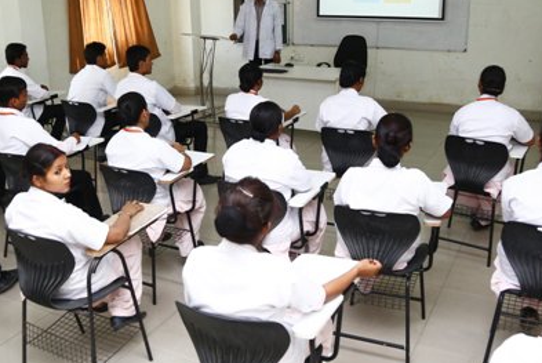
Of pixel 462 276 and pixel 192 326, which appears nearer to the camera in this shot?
pixel 192 326

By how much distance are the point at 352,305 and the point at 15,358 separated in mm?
1897

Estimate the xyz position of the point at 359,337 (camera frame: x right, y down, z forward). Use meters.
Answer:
(0.45, 0.80, 3.13)

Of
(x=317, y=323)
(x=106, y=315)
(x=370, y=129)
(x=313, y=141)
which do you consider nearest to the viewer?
(x=317, y=323)

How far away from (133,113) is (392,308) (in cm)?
193

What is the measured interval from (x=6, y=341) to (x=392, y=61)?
6.40m

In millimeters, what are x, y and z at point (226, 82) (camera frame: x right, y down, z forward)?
(-711, -1593, 9562)

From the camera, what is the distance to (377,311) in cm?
353

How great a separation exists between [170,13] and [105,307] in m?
7.10

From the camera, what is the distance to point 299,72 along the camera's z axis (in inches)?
266

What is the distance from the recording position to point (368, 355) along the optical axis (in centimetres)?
314

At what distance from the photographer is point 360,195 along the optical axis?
9.82ft

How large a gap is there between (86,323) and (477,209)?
295cm

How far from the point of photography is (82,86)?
5.57 metres

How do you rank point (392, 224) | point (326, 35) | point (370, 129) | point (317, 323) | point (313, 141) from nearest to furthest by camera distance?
point (317, 323)
point (392, 224)
point (370, 129)
point (313, 141)
point (326, 35)

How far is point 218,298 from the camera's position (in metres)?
2.03

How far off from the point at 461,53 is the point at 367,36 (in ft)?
4.15

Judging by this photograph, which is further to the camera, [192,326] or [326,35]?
[326,35]

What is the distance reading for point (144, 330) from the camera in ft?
10.1

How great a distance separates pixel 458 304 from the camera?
3617 millimetres

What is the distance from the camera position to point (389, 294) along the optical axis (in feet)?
11.3

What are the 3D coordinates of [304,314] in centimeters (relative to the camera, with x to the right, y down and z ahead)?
(11, 46, 210)

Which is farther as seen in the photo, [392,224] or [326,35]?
[326,35]
